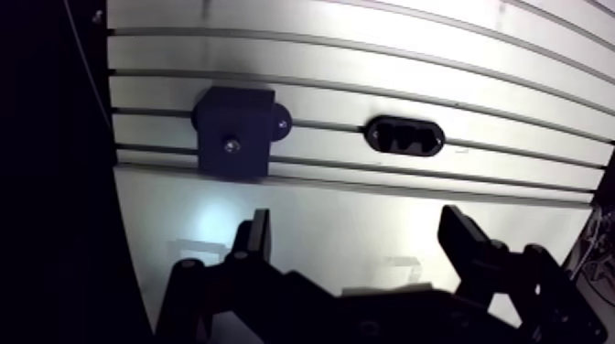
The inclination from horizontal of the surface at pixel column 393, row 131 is 15°.
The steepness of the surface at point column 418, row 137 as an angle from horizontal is 35°.
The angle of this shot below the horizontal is 63°.
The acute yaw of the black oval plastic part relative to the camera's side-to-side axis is 0°.
